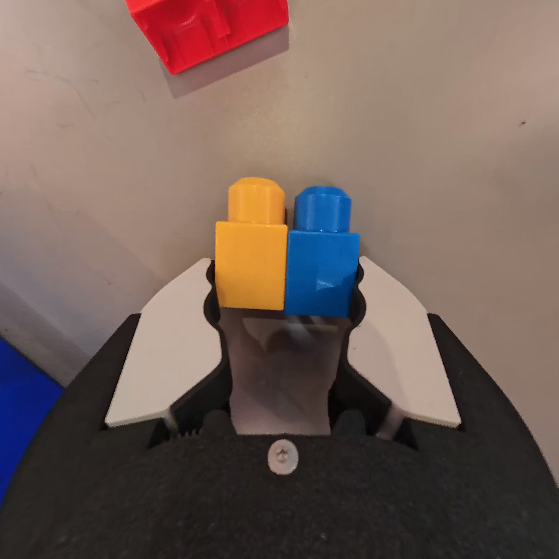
> Estimate how far from the lens the surface at (92, 386) is. Measure in cm.
6.7cm
> What's the z-distance of the surface at (507, 155) from the camera? Measure in cm.
13.0cm
> I'm wondering how far the surface at (92, 386) is from the surface at (449, 169). Measure in cm.
17.4cm
